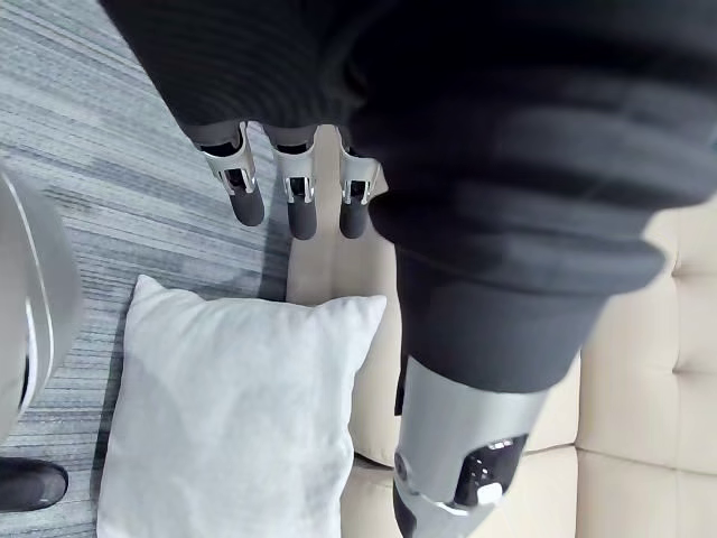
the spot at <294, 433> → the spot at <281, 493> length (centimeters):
6.4
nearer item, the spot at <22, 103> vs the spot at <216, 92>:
spot at <216, 92>
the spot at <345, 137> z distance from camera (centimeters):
7.7
